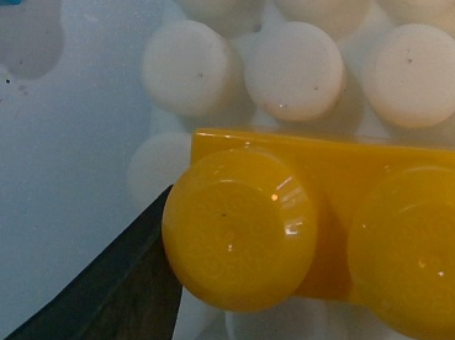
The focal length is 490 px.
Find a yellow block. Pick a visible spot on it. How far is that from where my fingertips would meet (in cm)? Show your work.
Where the fingertips would meet: at (331, 201), depth ≈ 10.2 cm
Yellow block: at (403, 232), depth ≈ 7.1 cm
Ahead = object depth - fingertip depth = 7.1 - 10.2 = -3.1 cm
Right of the fingertips ≈ 0.8 cm
Down from the fingertips ≈ -0.2 cm
Total distance = √(ahead² + right² + down²) = √((-3.1)² + 0.8² + (-0.2)²) = 3.2 cm
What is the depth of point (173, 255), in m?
0.078
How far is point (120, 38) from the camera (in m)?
0.169
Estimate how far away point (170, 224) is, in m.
0.078
